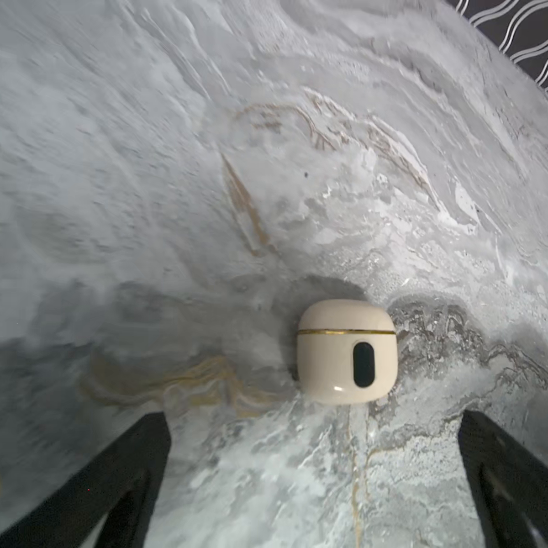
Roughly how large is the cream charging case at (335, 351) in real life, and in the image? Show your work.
Physical size ≈ 5.1 cm
Edge pixels: (297, 351), (397, 351)
Size in pixels = 397 − 297 = 100 px
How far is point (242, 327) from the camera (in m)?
0.143
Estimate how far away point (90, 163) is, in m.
0.129
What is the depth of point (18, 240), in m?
0.112
